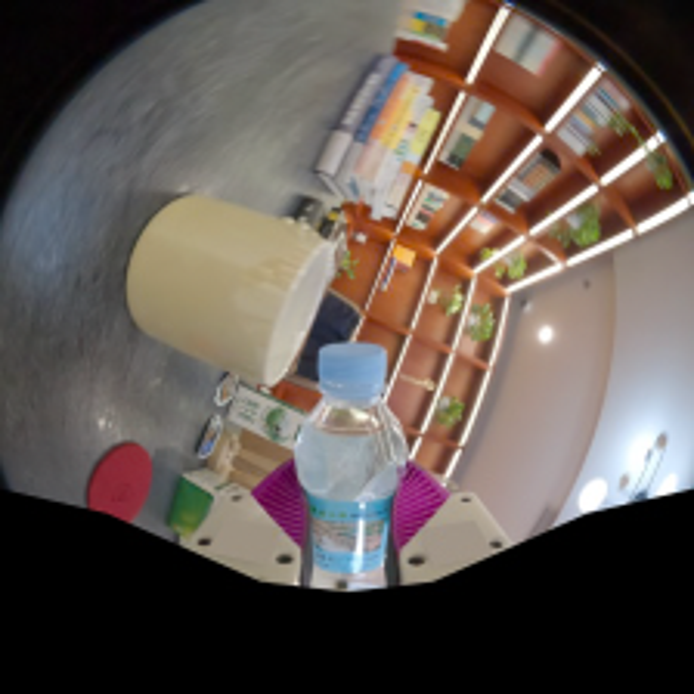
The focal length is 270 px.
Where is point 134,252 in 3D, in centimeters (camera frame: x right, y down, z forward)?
(-10.2, -4.4, 9.1)

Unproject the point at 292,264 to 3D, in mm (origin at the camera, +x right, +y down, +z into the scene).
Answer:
(-22, -31, 100)

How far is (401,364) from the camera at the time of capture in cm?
262.2

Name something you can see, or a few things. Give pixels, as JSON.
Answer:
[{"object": "water bottle", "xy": [348, 466]}]

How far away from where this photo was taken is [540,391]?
196.7cm

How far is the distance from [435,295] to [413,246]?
58.1 cm

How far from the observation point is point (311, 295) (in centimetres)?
14.9

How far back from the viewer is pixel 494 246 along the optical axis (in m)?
2.400

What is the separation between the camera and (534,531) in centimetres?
128.7

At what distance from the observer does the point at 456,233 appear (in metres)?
2.170

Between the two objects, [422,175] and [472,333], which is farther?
[472,333]

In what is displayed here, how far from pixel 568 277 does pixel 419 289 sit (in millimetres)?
1652

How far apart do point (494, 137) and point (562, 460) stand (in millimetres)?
2371

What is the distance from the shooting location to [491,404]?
2.593 m

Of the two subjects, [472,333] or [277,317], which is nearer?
[277,317]

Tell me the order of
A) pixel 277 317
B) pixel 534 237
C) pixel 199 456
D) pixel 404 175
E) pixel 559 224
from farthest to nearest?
pixel 534 237 → pixel 559 224 → pixel 404 175 → pixel 199 456 → pixel 277 317

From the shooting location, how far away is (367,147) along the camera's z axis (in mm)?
287

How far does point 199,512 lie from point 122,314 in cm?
24.1
